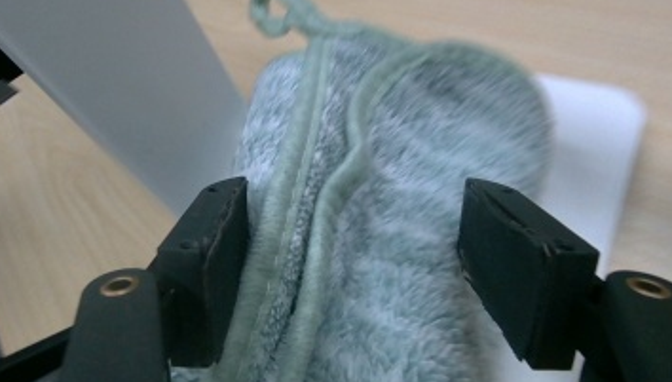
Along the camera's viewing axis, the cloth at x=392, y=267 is 3.8 inches out.
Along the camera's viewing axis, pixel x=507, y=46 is 9.2 inches out.
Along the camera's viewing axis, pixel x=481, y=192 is 3.7 inches out.
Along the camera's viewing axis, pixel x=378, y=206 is 4.1 inches out.
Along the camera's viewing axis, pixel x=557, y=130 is 7.5 inches out.
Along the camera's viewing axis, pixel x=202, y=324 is 2.7 inches out.
